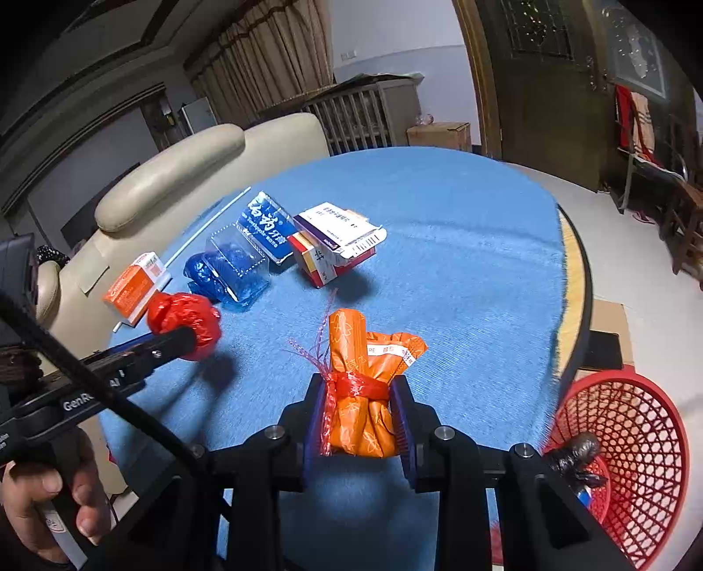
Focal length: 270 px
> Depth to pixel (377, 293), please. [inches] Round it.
10 inches
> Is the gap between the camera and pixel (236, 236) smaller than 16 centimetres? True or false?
false
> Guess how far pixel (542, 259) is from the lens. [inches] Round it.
9 inches
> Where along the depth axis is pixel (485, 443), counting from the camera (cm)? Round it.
14 centimetres
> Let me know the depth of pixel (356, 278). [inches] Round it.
11 inches
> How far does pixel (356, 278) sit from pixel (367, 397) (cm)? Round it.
19 centimetres
